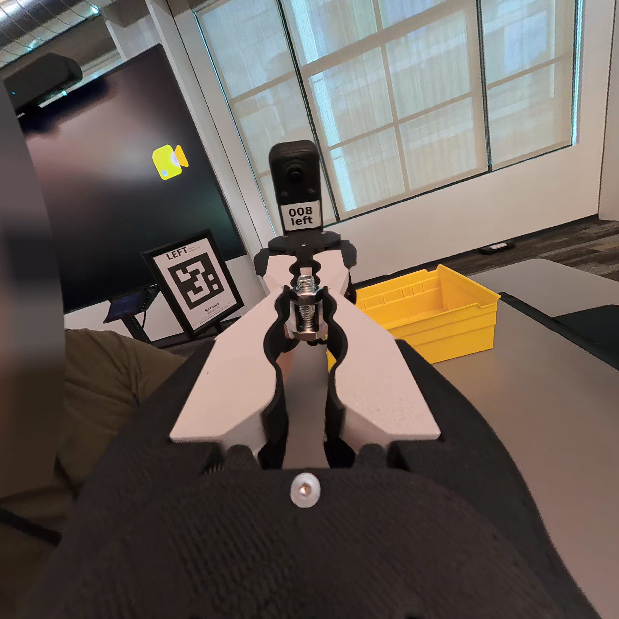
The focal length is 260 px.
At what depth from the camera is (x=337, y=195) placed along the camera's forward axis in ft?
9.067

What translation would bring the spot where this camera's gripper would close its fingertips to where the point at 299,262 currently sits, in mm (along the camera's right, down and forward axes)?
(-7, -25, 67)

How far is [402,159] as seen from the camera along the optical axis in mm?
2593

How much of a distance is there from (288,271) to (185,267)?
774 millimetres

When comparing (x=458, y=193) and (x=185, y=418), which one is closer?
(x=185, y=418)

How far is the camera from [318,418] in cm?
43.2

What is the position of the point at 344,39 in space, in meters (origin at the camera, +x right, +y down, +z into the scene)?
(0.308, -2.362, 2.269)

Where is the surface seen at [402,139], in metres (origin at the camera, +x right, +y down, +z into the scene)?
(0.905, -1.655, 2.527)

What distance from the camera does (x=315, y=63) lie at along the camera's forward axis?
7.696 feet

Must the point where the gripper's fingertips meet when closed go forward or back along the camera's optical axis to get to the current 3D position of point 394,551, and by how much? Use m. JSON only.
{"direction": "back", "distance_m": 0.110}

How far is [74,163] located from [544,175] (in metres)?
3.700

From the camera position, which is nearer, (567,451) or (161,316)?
(567,451)

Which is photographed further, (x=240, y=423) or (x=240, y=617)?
(x=240, y=423)

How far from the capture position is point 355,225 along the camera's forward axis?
2812mm

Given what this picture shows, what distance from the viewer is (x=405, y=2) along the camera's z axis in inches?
84.84

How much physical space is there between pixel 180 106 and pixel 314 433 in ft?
5.039

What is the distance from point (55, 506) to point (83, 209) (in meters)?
1.677

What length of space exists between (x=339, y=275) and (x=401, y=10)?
3.267 m

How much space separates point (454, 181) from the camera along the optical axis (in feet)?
8.615

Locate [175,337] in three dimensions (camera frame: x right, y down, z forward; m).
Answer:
(-1.553, 0.323, 3.011)

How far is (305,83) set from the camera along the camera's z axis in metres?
2.407

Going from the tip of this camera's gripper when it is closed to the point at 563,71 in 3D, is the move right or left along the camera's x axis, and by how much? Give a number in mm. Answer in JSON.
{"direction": "right", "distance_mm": 2186}

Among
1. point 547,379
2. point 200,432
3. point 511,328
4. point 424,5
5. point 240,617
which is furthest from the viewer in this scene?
point 424,5

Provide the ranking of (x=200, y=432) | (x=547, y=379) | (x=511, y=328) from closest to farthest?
(x=200, y=432) < (x=547, y=379) < (x=511, y=328)

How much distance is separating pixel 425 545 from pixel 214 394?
5.7cm

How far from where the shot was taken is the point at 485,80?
2306mm

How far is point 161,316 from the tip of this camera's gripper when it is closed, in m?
3.239
